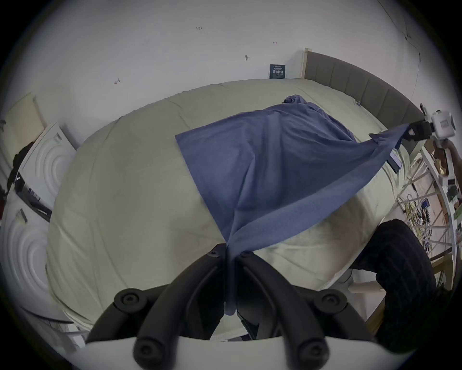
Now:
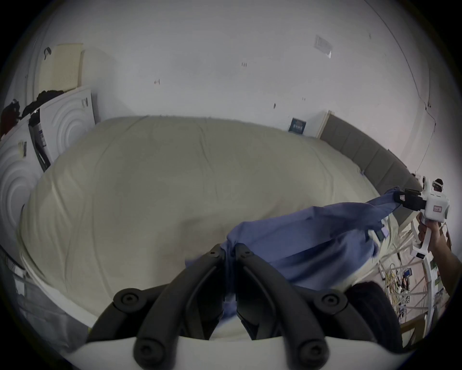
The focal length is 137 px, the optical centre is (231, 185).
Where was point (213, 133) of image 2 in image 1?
[191, 104]
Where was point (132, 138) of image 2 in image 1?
[113, 145]
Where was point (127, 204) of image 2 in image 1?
[129, 211]
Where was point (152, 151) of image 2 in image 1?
[135, 148]
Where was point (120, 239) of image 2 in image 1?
[134, 250]
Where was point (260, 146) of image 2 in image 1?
[245, 100]
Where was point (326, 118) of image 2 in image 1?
[304, 56]
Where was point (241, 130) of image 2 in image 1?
[220, 92]
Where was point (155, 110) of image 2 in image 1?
[126, 108]
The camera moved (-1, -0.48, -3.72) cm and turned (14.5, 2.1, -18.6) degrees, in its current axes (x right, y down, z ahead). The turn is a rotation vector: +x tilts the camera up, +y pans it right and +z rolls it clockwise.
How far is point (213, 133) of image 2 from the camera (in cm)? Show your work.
In image 1: (191, 104)
Lens distortion: too large to triangulate
Estimated depth ~ 68.4 cm
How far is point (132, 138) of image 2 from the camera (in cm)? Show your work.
In image 1: (113, 145)
Lens distortion: too large to triangulate
Estimated depth ~ 51.4 cm
